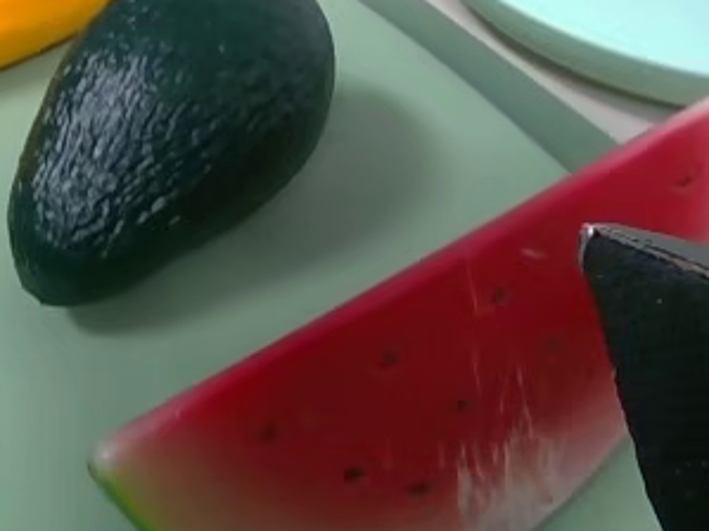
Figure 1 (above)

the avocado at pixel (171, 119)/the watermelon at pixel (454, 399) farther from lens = The avocado
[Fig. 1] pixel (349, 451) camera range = 13.6 cm
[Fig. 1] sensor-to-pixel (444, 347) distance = 14.2 cm
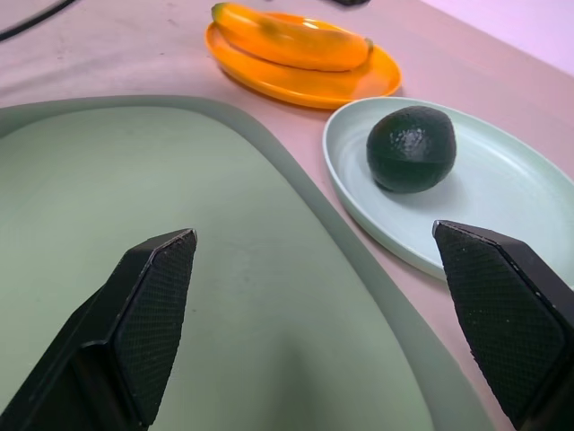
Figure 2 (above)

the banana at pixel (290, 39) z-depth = 33.6 cm
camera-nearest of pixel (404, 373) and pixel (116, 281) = Pixel (116, 281)
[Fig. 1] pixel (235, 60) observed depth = 19.1 cm
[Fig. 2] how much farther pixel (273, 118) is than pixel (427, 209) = 4.9 cm
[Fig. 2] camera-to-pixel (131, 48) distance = 33.3 cm
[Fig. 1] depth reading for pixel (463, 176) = 23.8 cm
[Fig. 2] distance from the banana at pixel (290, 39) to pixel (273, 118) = 10.0 cm
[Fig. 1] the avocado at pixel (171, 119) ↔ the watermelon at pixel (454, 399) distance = 8.1 cm
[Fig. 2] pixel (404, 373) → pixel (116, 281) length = 13.9 cm
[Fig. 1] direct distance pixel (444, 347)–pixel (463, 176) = 10.2 cm
